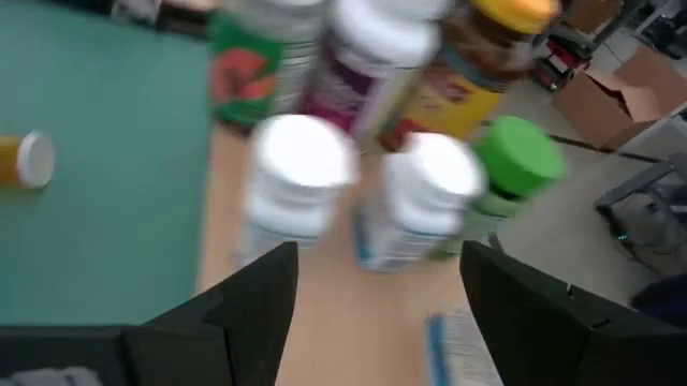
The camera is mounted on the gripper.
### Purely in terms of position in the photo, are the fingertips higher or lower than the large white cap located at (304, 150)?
Lower.

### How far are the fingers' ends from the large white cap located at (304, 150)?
56 mm.

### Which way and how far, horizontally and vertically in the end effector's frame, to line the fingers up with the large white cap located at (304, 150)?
27 mm left; 22 mm up.

